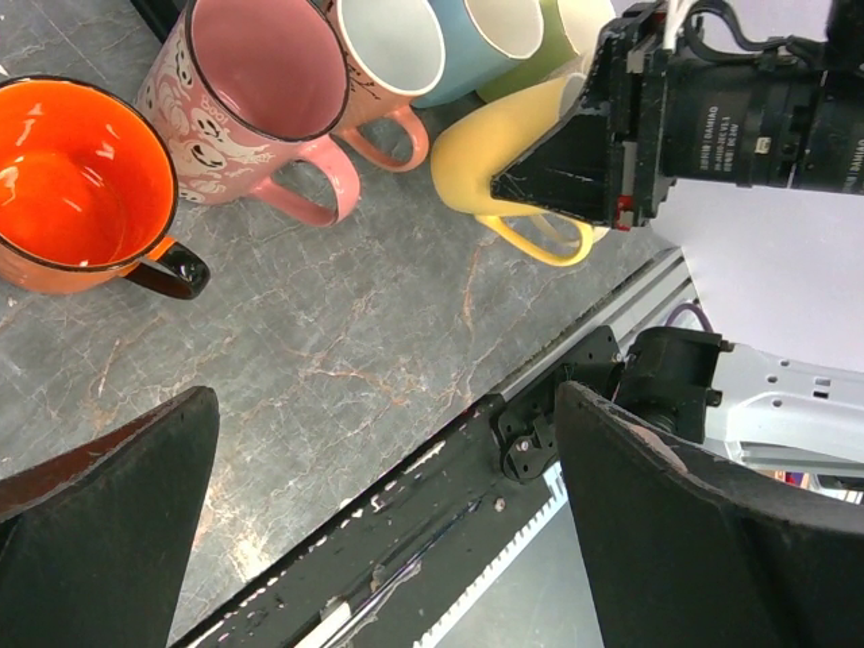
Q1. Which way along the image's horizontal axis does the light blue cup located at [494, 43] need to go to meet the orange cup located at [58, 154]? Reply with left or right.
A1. left

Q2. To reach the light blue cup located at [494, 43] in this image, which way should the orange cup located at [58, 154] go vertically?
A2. up

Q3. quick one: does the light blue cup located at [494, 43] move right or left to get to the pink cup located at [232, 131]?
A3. left

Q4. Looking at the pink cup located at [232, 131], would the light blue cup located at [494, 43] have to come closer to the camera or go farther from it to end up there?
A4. closer

